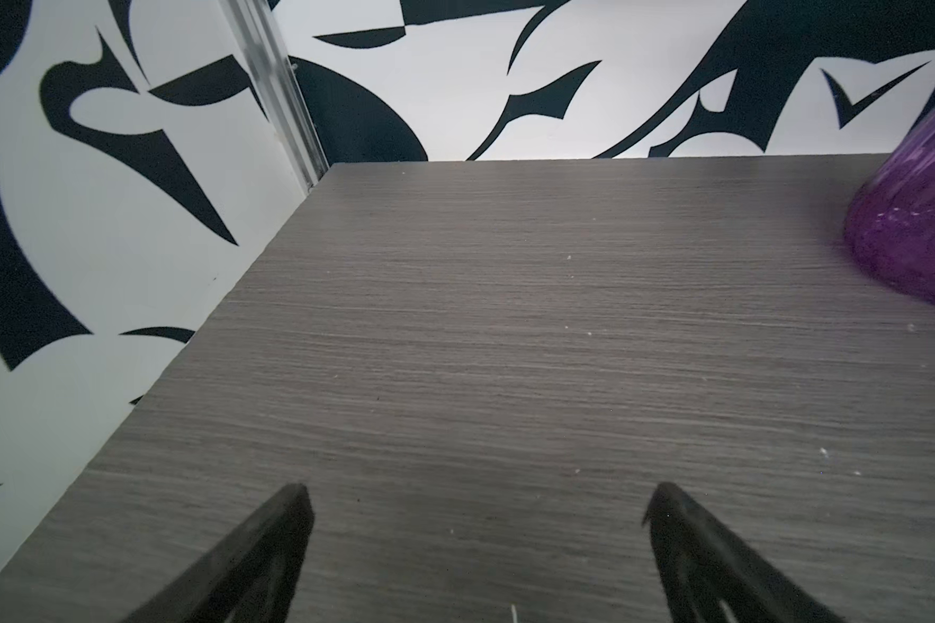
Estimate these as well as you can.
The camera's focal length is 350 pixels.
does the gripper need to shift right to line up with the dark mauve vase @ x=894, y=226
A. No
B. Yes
B
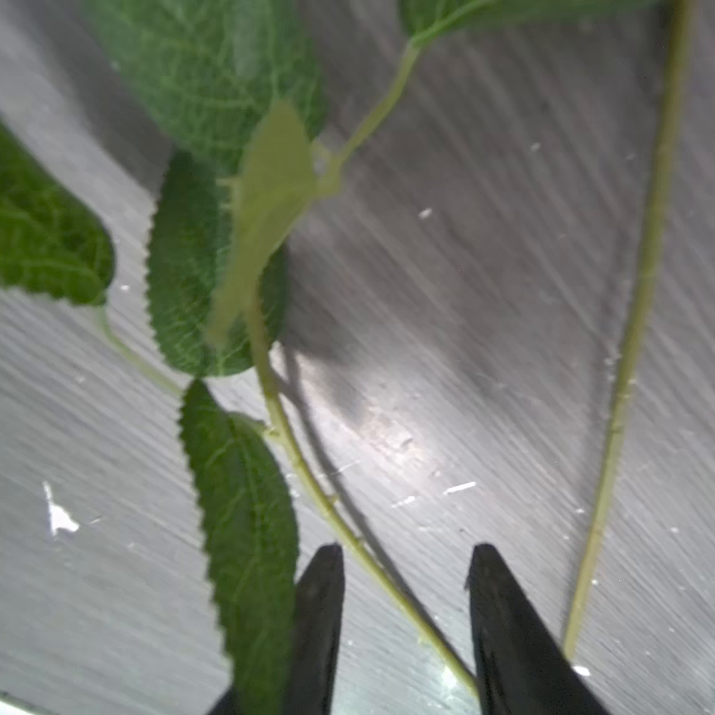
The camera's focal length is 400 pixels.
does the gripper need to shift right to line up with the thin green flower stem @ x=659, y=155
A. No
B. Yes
B
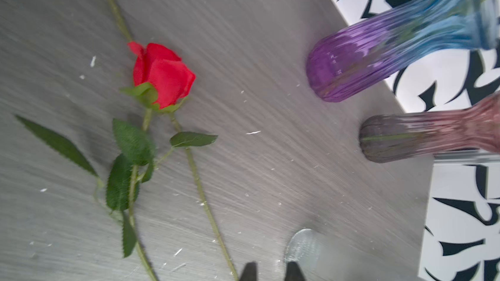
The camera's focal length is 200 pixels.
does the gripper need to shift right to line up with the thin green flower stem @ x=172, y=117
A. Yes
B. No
B
